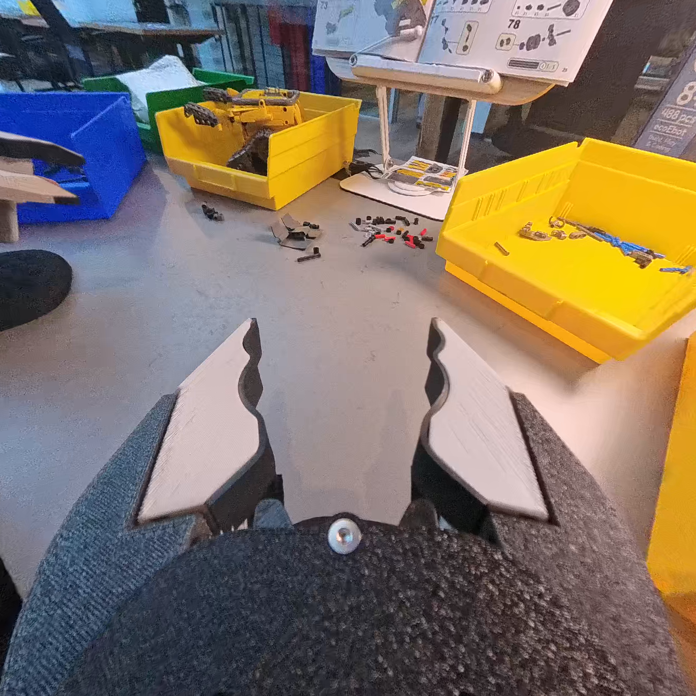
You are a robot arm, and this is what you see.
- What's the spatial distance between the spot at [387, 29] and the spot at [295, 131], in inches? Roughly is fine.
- ~7 in
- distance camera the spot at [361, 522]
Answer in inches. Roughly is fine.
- Around 6 in.
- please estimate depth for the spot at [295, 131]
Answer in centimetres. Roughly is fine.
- Around 41 cm.
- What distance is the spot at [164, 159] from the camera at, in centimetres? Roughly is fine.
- The spot at [164, 159] sits about 60 cm away.
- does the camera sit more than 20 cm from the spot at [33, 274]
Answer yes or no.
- Yes.
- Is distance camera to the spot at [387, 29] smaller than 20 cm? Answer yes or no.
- No.
